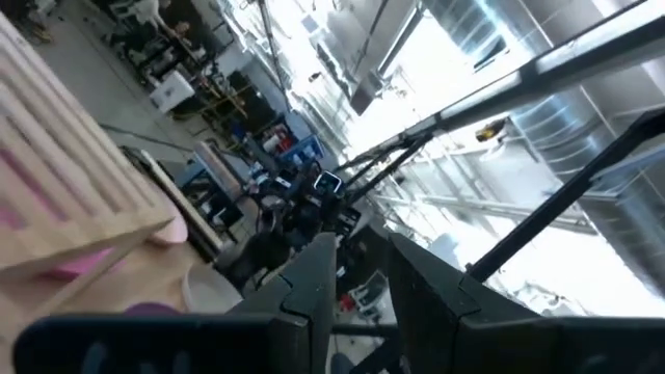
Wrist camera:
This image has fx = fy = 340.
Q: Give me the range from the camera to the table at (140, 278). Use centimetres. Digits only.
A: 50.3
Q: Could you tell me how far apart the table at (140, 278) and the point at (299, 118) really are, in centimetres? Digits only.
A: 459.4
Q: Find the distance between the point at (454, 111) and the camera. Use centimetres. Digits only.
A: 253.6
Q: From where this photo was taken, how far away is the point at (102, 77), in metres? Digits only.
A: 3.913
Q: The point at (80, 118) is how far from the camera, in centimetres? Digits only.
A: 28.4
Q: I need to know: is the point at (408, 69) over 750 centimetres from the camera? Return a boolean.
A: false
